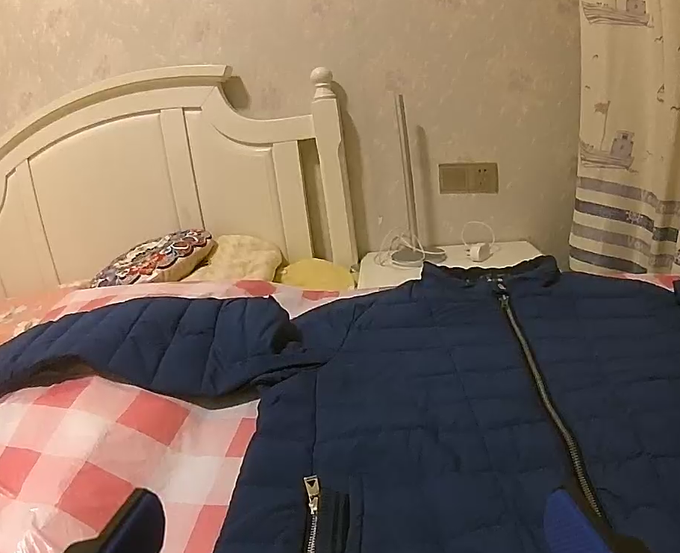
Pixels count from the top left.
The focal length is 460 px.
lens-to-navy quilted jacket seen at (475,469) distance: 298 mm.
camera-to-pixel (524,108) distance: 1181 mm.
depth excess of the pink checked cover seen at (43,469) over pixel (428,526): 42 mm.
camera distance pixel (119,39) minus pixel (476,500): 906 mm.
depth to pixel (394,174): 1278 mm.
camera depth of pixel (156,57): 1198 mm.
